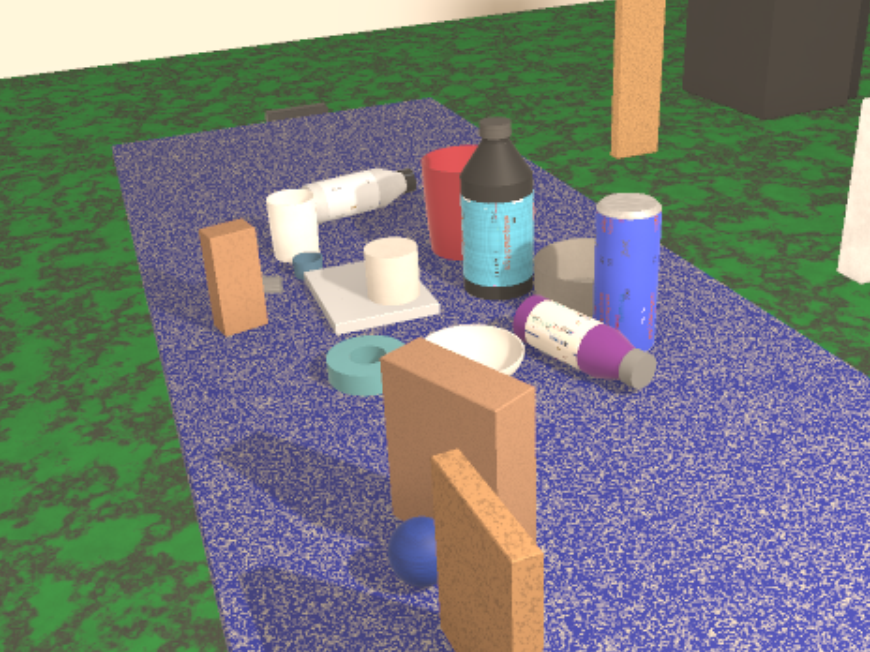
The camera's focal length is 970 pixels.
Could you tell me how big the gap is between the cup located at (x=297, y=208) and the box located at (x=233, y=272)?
12 centimeters
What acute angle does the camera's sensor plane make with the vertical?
28°
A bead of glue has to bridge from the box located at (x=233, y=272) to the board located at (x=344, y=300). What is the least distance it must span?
5 centimeters
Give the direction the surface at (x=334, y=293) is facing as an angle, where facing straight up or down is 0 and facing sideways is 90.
0°
